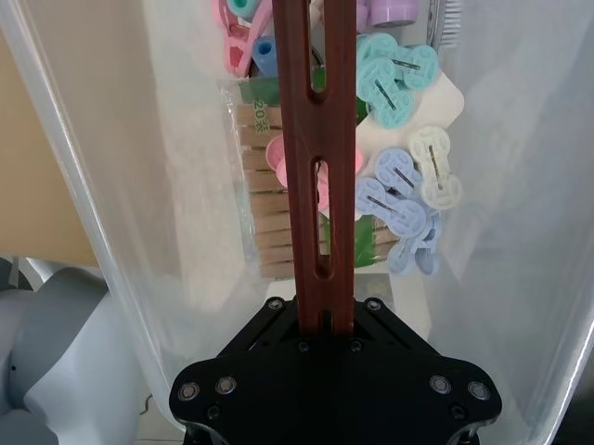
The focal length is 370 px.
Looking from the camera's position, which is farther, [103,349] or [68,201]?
[103,349]

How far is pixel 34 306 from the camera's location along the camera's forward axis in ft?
1.619

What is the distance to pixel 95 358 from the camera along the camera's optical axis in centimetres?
52.3

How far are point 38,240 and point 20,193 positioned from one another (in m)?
0.074

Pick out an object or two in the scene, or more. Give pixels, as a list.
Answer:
- handle (315, 139)

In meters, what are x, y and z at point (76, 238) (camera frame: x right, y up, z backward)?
(-0.271, -0.020, -0.449)

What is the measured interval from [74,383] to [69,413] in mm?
55

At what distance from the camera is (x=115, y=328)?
55.1 cm

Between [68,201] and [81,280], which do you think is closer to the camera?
[68,201]

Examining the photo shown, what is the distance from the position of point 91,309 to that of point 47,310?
0.054m

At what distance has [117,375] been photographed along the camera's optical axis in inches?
23.28

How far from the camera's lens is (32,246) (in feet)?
1.530

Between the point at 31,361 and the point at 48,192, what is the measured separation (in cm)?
22.8

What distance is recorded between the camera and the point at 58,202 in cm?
41.5

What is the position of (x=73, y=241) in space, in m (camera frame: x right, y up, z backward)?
(-0.278, -0.023, -0.454)

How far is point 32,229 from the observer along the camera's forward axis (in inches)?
17.62

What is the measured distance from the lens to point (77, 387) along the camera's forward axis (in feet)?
1.660
